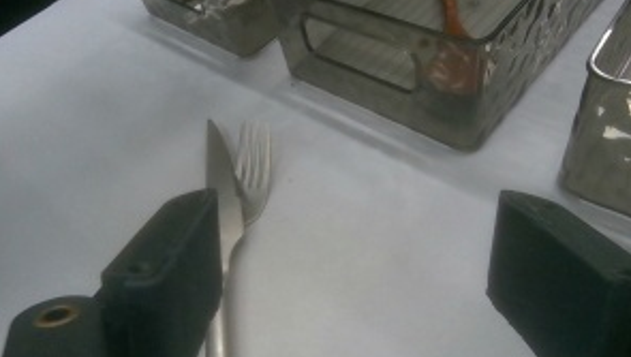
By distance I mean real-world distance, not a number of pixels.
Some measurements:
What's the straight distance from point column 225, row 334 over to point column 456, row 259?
Just about 0.118 m.
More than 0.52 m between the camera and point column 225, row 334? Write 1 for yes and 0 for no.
0
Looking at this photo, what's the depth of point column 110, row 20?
It's roughly 0.448 m from the lens.
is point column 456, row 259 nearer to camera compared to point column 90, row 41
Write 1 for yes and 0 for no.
1
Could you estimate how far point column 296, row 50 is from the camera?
Close to 0.309 m.
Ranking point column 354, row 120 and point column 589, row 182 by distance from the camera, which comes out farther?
My answer is point column 354, row 120.
